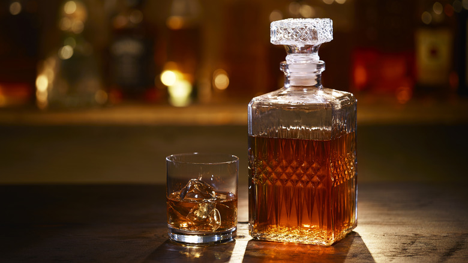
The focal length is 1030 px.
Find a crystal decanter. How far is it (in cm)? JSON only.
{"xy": [302, 146], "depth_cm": 107.6}
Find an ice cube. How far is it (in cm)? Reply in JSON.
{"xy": [197, 191], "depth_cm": 107.6}
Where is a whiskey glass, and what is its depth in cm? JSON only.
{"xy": [201, 197], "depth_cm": 107.4}
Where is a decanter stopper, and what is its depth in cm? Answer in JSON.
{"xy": [302, 38], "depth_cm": 108.0}
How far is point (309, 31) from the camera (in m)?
1.076
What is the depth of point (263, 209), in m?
1.105
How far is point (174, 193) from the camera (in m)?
1.091
